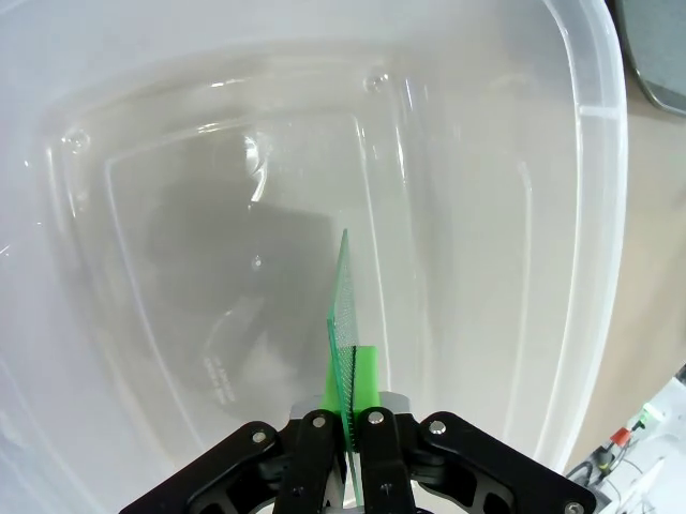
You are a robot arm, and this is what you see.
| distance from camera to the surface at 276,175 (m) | 0.16 |
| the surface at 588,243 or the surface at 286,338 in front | surface at 588,243 |
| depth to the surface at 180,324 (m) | 0.17 |
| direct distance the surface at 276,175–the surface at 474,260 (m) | 0.10 |
